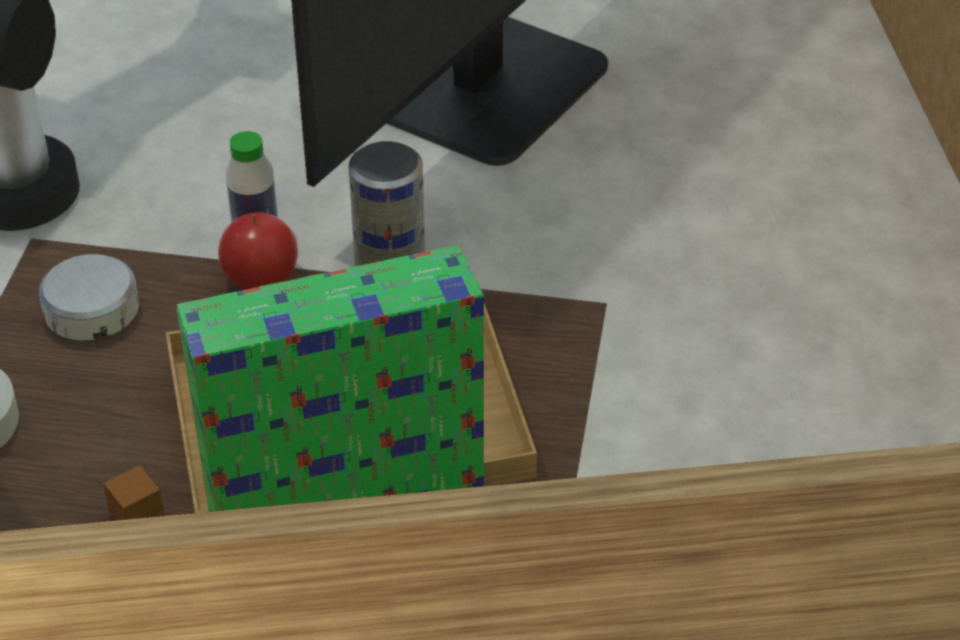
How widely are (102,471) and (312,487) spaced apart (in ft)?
0.909

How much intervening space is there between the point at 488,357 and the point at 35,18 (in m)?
0.505

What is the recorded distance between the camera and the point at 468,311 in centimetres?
126.0

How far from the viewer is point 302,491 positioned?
4.361ft

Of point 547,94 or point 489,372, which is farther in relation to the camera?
point 547,94

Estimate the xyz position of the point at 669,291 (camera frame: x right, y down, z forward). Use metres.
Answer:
(0.173, -0.026, 1.689)

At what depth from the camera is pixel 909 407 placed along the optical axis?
5.189 feet

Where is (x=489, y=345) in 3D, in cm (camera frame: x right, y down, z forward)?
(0.8, 2.2, 162.5)

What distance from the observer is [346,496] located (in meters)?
1.348

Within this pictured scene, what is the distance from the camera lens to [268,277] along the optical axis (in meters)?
1.654

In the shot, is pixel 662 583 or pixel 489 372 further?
pixel 489 372

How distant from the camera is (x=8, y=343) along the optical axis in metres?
1.640

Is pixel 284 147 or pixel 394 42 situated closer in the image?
pixel 394 42

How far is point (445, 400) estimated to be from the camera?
51.66 inches

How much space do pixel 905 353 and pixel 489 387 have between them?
37.0cm

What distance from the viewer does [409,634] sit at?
95.7 centimetres

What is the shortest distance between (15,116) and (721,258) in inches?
26.15
